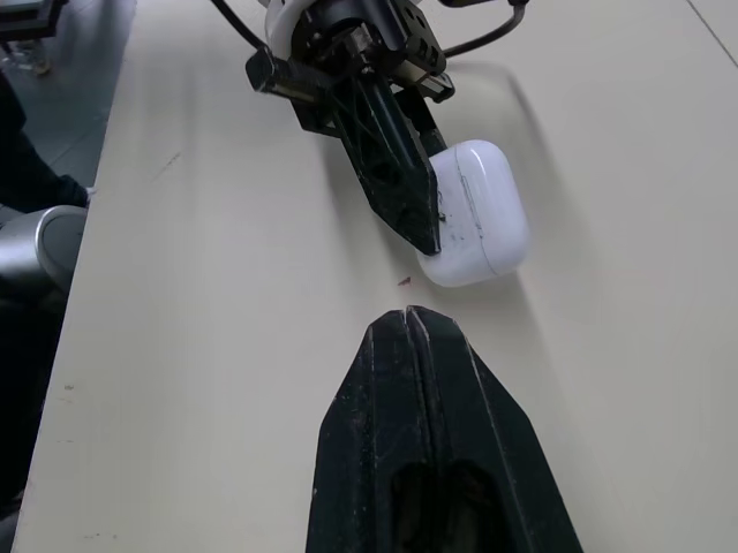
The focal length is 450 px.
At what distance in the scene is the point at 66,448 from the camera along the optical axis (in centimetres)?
19.5

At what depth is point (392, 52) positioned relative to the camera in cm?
16.4

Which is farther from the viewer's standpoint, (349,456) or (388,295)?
(388,295)

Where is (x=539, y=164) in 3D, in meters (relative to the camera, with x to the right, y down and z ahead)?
(0.092, -0.063, 0.247)

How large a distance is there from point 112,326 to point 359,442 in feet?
0.66

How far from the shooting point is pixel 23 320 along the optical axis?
1.128ft

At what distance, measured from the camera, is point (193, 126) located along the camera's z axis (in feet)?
0.90

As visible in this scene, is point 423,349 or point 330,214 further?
point 330,214

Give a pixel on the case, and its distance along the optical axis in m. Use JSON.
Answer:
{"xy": [480, 225], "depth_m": 0.165}

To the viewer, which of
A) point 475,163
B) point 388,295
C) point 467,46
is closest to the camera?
point 475,163

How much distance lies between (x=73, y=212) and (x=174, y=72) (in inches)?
6.33

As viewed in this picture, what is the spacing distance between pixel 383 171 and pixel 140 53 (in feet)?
0.80

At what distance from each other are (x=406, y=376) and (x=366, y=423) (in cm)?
1.1

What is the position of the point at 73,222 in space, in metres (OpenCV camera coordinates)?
(-0.245, -0.045, 0.367)

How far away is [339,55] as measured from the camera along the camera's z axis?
0.17 m

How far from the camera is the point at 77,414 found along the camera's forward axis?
0.663 feet

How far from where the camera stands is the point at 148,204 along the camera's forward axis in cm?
25.2

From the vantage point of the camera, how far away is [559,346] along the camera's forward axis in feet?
0.66
